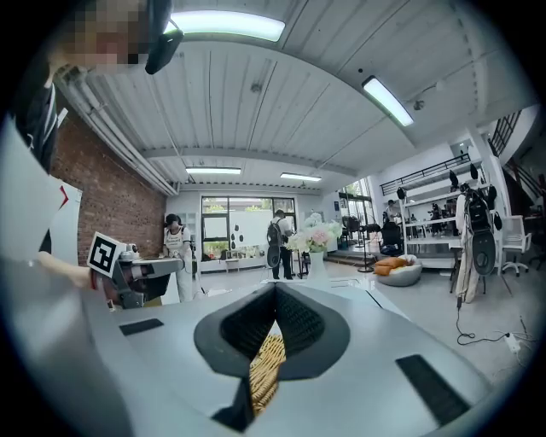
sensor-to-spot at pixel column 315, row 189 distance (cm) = 527
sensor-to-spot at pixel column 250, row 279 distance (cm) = 319
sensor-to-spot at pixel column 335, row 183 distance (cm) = 442
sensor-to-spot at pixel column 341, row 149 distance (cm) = 254
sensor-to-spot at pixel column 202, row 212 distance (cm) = 413
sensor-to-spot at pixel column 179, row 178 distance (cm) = 338
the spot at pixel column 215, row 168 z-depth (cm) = 256
